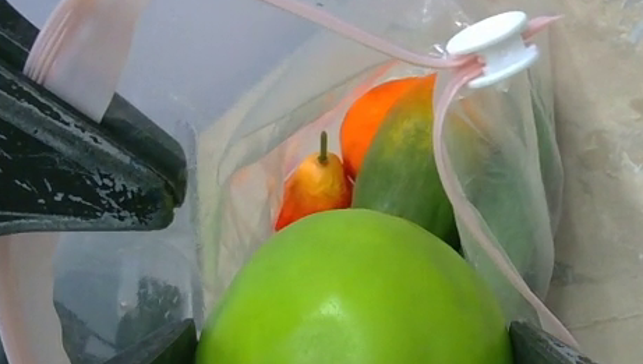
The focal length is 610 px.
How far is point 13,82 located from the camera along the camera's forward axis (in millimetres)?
102

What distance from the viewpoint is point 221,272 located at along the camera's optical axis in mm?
478

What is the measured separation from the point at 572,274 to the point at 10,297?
0.243m

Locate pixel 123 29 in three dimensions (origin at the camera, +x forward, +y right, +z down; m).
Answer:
(0.116, -0.037, -0.028)

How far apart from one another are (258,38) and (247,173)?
5.57 inches

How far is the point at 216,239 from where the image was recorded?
1.640ft

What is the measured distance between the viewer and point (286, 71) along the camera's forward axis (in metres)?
0.557

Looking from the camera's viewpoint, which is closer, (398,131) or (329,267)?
(329,267)

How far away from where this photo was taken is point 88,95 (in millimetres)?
113

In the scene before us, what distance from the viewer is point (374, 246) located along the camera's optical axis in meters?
0.121

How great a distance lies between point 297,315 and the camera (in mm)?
111

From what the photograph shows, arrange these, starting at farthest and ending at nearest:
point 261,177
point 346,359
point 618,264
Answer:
point 261,177 > point 618,264 > point 346,359

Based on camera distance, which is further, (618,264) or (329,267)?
(618,264)

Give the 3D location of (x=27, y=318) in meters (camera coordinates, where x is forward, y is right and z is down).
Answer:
(0.134, -0.063, 0.030)

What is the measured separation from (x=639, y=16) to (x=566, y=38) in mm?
42

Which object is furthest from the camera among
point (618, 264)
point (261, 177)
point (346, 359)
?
point (261, 177)

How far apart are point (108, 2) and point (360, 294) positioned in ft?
0.230

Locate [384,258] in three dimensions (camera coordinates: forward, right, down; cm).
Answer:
(11.9, 1.3, 1.5)

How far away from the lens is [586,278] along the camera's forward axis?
0.914 feet

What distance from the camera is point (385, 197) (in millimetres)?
268

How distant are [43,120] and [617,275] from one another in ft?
0.824

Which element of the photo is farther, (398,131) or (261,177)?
(261,177)
